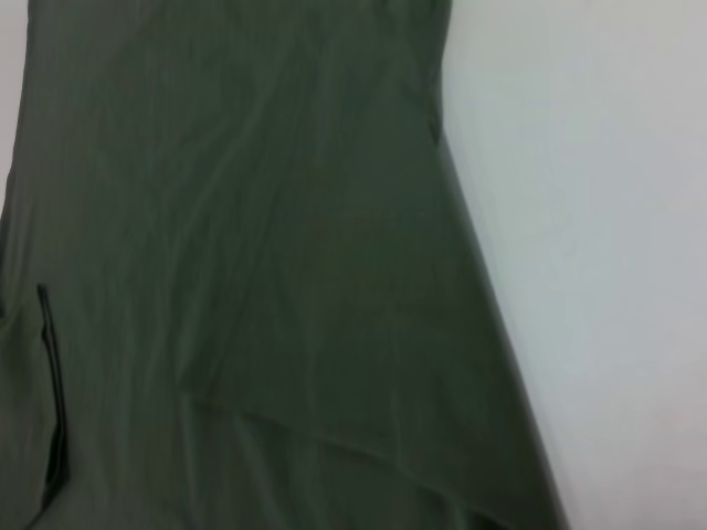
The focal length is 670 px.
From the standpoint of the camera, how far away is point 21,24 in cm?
77.2

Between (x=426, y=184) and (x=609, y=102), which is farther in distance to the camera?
(x=426, y=184)

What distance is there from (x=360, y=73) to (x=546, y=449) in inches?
7.60

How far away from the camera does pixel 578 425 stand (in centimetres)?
20.5

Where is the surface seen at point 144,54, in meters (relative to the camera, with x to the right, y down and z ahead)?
(-0.161, -0.159, 0.506)

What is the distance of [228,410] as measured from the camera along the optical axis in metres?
0.323

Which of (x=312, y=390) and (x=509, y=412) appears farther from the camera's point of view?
(x=312, y=390)

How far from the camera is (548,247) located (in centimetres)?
22.8

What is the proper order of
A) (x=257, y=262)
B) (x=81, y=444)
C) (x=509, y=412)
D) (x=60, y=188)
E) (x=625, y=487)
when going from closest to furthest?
(x=625, y=487)
(x=509, y=412)
(x=257, y=262)
(x=81, y=444)
(x=60, y=188)

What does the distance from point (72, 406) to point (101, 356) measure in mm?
41

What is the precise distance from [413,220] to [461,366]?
65 mm

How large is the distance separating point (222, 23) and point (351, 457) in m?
0.298

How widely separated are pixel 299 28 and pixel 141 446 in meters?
0.244

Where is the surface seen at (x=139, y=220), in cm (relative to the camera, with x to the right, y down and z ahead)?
(-14.4, -3.1, 44.1)

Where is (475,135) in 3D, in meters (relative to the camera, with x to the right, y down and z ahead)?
(0.045, -0.052, 0.263)

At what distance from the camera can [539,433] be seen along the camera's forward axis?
0.699 ft

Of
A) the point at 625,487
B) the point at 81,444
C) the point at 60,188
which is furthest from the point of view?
the point at 60,188

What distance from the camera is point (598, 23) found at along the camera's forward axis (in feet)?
0.781

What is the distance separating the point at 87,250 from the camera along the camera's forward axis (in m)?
0.486

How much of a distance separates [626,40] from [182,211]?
26.7cm

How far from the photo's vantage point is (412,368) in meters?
0.253

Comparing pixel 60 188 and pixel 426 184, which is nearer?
pixel 426 184

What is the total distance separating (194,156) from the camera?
0.411 meters
